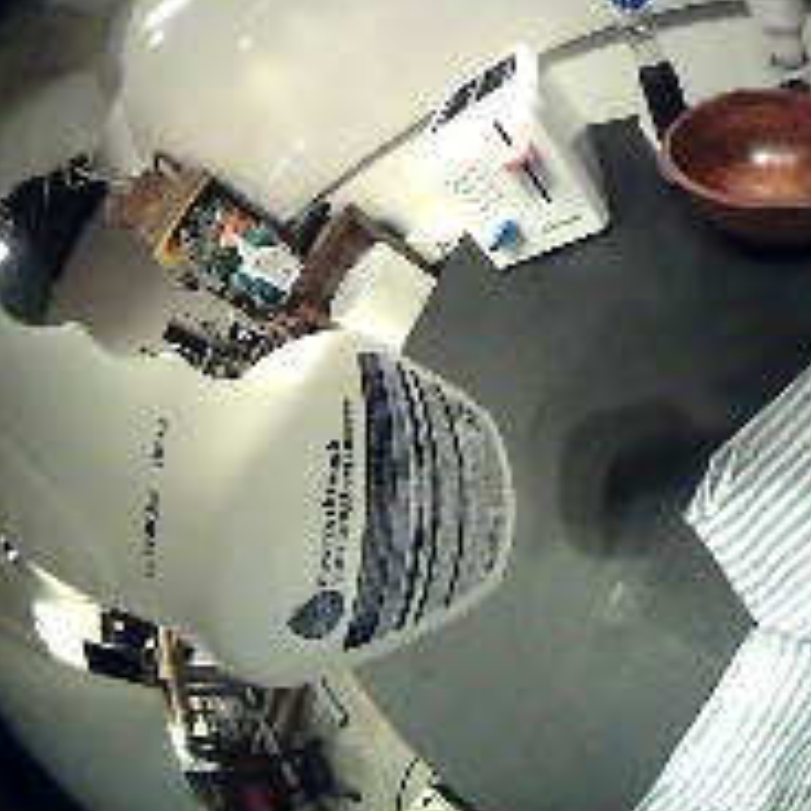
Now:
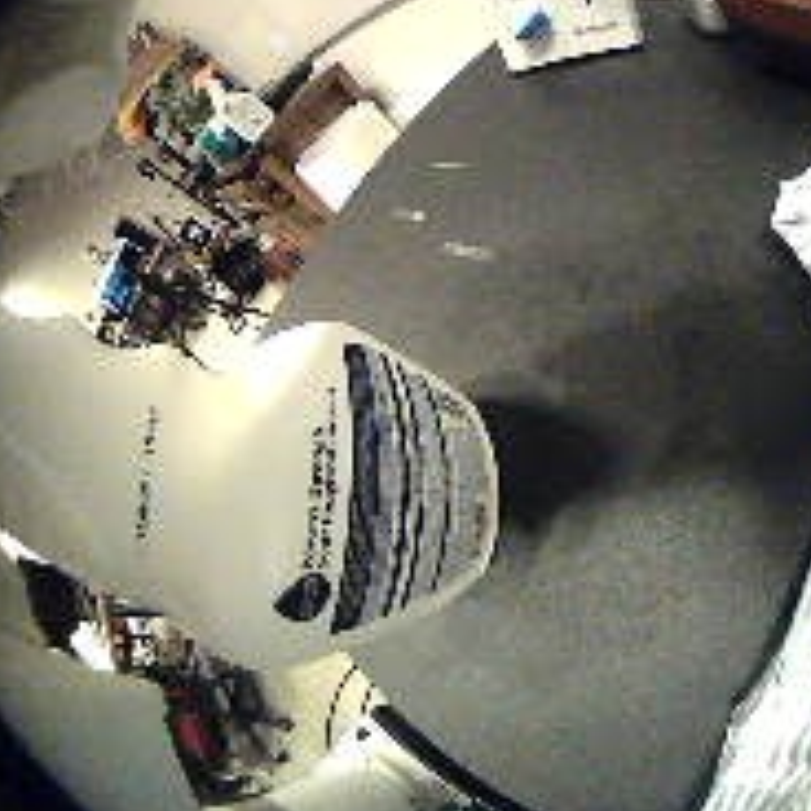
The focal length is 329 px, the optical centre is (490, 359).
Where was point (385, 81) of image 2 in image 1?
[401, 221]
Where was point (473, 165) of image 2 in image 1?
[473, 392]
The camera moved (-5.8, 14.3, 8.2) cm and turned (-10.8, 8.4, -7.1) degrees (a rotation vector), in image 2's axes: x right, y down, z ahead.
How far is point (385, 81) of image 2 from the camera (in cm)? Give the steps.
In image 1: (401, 221)
Lens distortion: too large to triangulate
Depth ≈ 84.1 cm
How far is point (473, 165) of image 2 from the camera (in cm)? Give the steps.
In image 1: (473, 392)
Lens distortion: too large to triangulate
Depth ≈ 28.1 cm
